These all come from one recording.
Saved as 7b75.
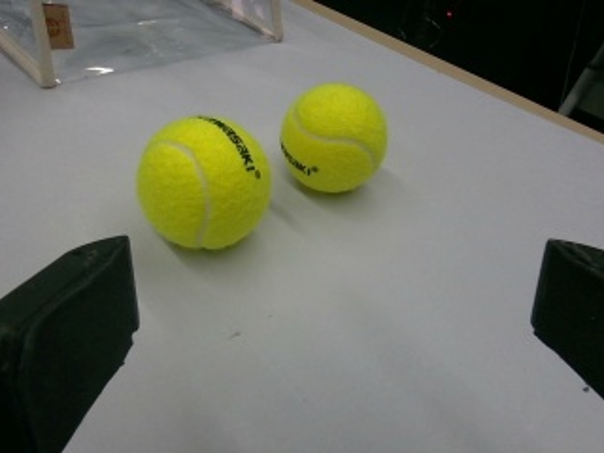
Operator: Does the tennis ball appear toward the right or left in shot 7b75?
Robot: left
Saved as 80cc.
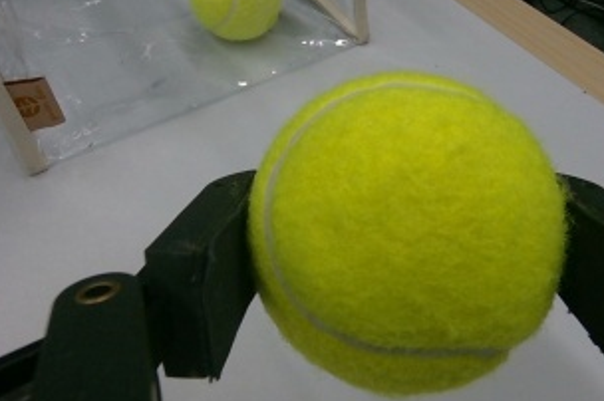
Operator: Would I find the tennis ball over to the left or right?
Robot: right
